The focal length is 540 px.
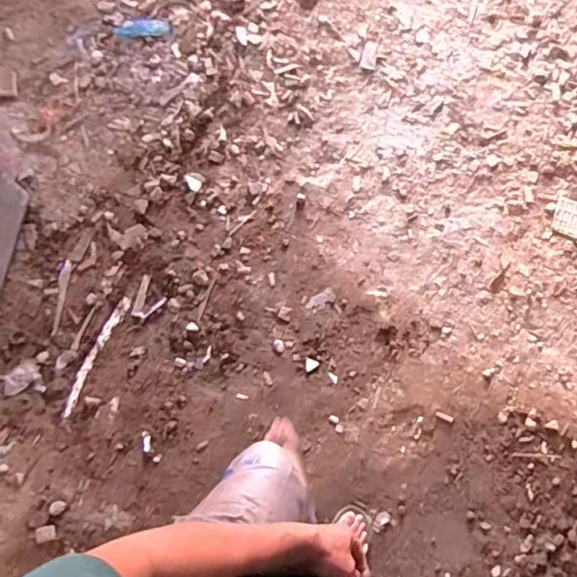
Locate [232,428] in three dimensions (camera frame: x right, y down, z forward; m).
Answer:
(-0.148, 0.380, 1.467)

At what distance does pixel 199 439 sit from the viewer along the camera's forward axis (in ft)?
4.80

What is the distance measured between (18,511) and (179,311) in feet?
2.13

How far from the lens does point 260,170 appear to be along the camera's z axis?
5.454 feet

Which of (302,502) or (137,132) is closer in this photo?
(302,502)

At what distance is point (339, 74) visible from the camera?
1723 millimetres

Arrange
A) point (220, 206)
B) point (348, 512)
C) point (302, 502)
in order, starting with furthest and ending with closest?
1. point (220, 206)
2. point (348, 512)
3. point (302, 502)

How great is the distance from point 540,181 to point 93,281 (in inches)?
52.55

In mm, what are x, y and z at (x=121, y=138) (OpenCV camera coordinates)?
(-487, -437, 1698)

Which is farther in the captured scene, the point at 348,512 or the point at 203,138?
the point at 203,138

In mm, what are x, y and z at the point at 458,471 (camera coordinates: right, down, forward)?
(453, 488, 1385)

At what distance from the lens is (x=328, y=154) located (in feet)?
5.47

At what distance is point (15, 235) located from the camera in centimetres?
157.9

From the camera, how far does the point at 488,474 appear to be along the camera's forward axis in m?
1.38

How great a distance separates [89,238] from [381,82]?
3.266ft

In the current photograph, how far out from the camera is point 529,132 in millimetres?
1627

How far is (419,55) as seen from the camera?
1.72m

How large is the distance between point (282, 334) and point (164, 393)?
357mm

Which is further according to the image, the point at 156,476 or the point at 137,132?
the point at 137,132

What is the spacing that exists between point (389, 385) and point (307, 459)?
29.7 centimetres

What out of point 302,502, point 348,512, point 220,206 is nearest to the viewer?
point 302,502

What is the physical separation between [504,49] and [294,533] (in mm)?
1654

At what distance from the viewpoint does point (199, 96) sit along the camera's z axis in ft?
5.63
